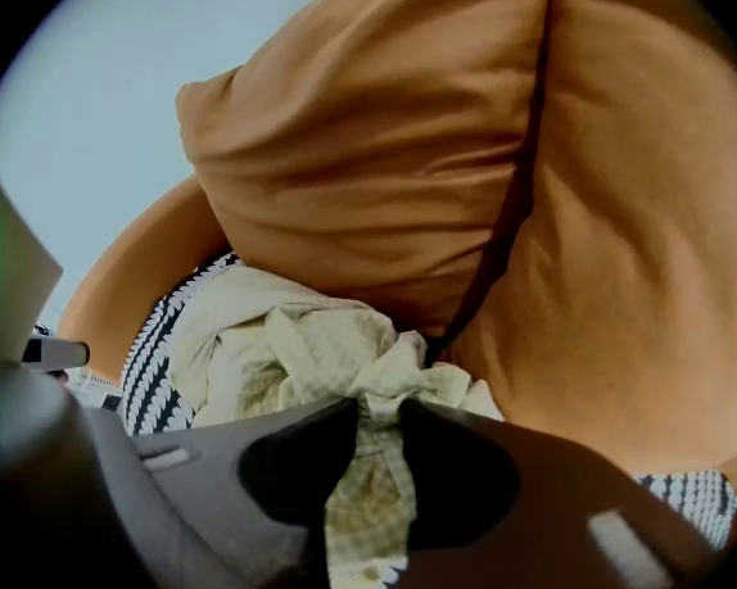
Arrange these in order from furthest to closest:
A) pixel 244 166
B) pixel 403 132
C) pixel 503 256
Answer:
pixel 244 166, pixel 503 256, pixel 403 132

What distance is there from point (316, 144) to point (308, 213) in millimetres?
54

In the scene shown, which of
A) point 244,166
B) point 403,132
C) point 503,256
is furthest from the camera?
point 244,166

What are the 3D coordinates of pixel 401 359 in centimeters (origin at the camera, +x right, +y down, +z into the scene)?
(1.8, 3.7, 10.5)

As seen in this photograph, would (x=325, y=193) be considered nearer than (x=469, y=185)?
No

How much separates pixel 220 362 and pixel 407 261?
16.1 cm

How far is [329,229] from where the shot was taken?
5.76 inches

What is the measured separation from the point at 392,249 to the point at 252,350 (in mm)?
121

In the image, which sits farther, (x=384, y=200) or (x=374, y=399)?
(x=384, y=200)

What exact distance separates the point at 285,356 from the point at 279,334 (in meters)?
0.02

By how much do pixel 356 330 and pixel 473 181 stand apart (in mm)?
112

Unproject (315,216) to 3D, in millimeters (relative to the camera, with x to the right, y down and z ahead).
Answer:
(-42, -61, 145)

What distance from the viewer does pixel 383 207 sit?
0.12 m

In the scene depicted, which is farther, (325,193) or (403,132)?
(325,193)

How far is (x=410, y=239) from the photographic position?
12.7 cm

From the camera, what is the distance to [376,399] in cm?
9.6

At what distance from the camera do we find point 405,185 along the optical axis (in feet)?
0.34

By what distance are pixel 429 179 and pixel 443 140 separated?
2.3 centimetres

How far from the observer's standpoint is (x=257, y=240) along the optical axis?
199 millimetres

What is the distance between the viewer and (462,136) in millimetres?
75

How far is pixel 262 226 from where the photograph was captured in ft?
0.59

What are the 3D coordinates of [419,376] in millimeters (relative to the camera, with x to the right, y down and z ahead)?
(28, 45, 98)

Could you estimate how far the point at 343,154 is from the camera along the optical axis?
10.2cm
